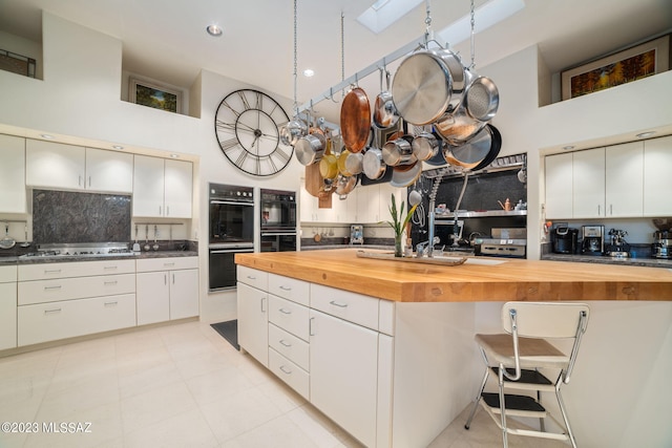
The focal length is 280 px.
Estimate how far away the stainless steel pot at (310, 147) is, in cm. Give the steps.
Opposite edges: (310, 133), (310, 165)
Physical size ≈ 26.6 cm
Size in pixels = 165 − 133 = 32 px
Depth = focal length × physical size ÷ size in pixels = 280 × 26.6 ÷ 32 = 232.8 cm
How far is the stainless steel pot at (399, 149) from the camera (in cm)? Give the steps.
Opposite edges: (381, 154), (412, 148)
Physical size ≈ 22.4 cm
Size in pixels = √((412 − 381)² + (154 − 148)²) = 32 px
Depth = focal length × physical size ÷ size in pixels = 280 × 22.4 ÷ 32 = 196.0 cm
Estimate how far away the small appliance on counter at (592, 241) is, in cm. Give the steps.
Opposite edges: (592, 224), (593, 254)
Physical size ≈ 32.8 cm
Size in pixels = √((593 − 592)² + (254 − 224)²) = 30 px
Depth = focal length × physical size ÷ size in pixels = 280 × 32.8 ÷ 30 = 306.1 cm
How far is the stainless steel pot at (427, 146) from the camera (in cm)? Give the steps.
Opposite edges: (425, 131), (425, 161)
Physical size ≈ 20.6 cm
Size in pixels = 161 − 131 = 30 px
Depth = focal length × physical size ÷ size in pixels = 280 × 20.6 ÷ 30 = 192.3 cm
